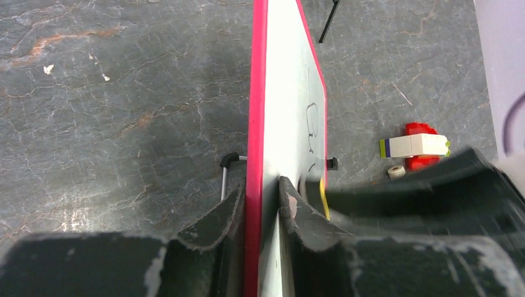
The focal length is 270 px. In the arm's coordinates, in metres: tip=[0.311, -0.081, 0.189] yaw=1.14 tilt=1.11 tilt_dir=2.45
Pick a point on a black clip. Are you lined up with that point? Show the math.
Black clip: at (332, 163)
Spot straight below the gripper: (192, 188)
Gap right in the picture: about 0.187 m
Gap up in the picture: about 0.034 m
Picture right, in the arm's axes = (cos(yaw), sin(yaw)) = (cos(1.14), sin(1.14)) = (0.418, 0.909)
Picture up, in the arm's axes = (-sin(yaw), cos(yaw)) = (-0.909, 0.418)
Move = gap right * picture right + gap up * picture up = 0.187 * (0.418, 0.909) + 0.034 * (-0.909, 0.418) = (0.047, 0.184) m
Goal = tip + move = (0.311, -0.081) + (0.047, 0.184) = (0.358, 0.103) m
Length of the move = sqrt(0.047^2 + 0.184^2) = 0.190 m
Lined up (within 0.02 m)? 0.190 >= 0.02, so no
